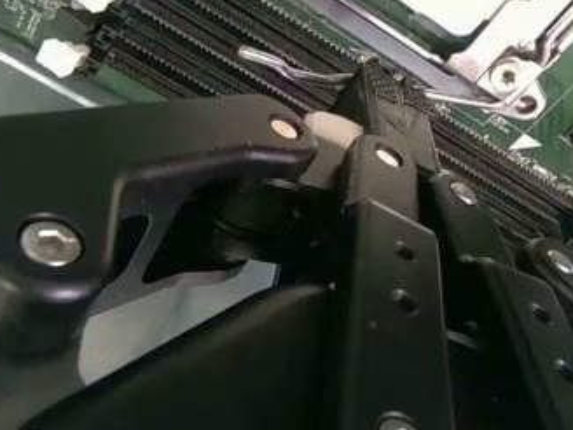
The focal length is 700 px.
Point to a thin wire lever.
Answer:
(285, 67)

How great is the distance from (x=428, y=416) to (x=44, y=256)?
0.134 ft

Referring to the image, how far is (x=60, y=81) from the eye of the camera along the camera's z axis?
184 mm

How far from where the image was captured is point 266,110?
0.367 ft

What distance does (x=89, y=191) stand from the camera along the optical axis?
0.080 meters

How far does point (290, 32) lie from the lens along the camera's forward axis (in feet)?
0.557

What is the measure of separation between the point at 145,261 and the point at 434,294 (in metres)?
0.039

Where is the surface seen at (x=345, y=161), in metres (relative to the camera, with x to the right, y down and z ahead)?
(0.010, -0.009, 0.118)

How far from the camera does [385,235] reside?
94 mm

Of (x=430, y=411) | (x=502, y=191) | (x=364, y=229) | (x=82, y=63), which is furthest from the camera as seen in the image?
(x=502, y=191)

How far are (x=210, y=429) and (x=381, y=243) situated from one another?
1.40 inches

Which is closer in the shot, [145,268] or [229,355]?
[229,355]

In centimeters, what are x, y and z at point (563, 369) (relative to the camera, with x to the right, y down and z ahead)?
(3.4, 1.9, 8.5)

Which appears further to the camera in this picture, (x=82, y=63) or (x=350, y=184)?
(x=82, y=63)

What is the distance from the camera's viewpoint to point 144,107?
0.098 meters

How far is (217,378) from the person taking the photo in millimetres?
71

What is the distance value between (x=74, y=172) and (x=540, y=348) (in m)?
0.060

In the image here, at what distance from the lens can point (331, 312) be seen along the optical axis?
8.4cm
